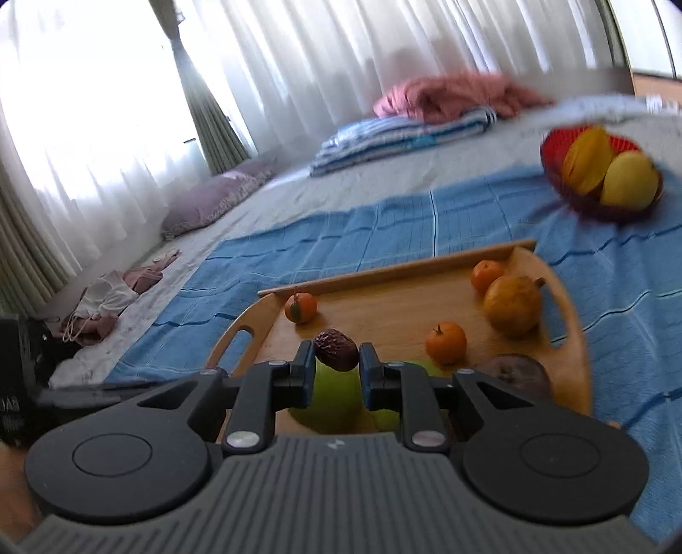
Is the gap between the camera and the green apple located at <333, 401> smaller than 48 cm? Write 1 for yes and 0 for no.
1

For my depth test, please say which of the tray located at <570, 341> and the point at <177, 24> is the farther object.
It would be the point at <177, 24>.

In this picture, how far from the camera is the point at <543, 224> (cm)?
36.3 cm from the camera.

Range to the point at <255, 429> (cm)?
About 6.0 cm.

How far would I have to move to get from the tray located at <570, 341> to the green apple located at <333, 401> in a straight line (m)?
It's about 0.184 m.

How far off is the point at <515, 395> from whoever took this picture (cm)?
Somewhere near 7.1 cm.

